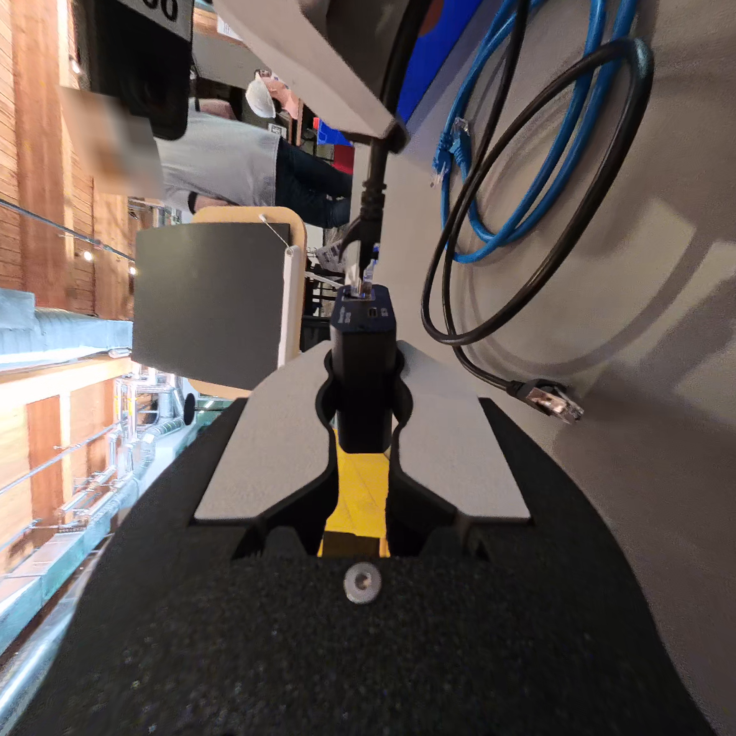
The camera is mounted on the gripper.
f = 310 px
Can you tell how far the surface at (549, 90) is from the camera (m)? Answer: 0.152 meters.
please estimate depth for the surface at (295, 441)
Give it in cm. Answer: 7.9 centimeters.
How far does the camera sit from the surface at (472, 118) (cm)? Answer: 24.3 centimeters.
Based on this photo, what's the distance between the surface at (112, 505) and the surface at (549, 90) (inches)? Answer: 215.5 inches.
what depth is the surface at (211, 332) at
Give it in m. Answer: 0.573 meters.
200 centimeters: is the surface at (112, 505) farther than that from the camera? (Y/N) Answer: Y.
